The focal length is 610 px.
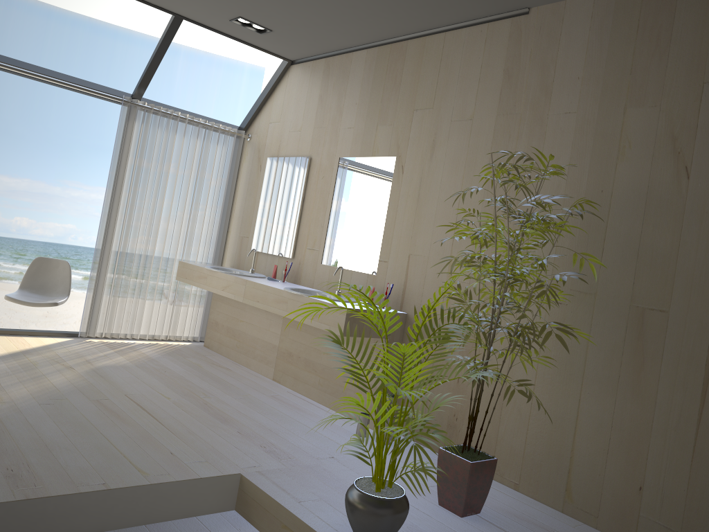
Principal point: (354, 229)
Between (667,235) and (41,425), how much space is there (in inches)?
126

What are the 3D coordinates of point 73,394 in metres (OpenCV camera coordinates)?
(-1.68, 0.99, 3.66)

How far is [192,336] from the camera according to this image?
5795mm

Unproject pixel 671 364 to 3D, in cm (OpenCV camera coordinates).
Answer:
(145, 62, 281)

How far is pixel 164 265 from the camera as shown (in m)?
5.57

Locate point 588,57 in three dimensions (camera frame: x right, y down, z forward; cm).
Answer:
(129, -95, 337)

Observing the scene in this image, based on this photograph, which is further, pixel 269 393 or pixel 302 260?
pixel 302 260

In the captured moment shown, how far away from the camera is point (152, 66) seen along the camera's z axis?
519 cm

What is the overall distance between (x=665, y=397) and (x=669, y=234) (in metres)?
0.76

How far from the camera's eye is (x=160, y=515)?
2636mm

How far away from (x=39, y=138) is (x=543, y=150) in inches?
532

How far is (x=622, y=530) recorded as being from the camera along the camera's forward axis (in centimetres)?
286

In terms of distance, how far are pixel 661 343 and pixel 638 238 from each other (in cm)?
51

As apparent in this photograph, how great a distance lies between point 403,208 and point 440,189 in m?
0.35

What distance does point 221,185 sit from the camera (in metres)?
5.92

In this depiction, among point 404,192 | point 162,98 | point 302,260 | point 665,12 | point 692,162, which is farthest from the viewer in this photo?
point 162,98

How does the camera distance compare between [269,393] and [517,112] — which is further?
[269,393]

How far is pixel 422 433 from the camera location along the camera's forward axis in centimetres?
226

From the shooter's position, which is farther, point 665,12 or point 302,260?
point 302,260

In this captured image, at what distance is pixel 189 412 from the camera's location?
3.69 meters

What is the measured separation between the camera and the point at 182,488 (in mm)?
2694

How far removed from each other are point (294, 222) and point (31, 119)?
37.3ft

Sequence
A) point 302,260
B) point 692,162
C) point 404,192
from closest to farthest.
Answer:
point 692,162, point 404,192, point 302,260
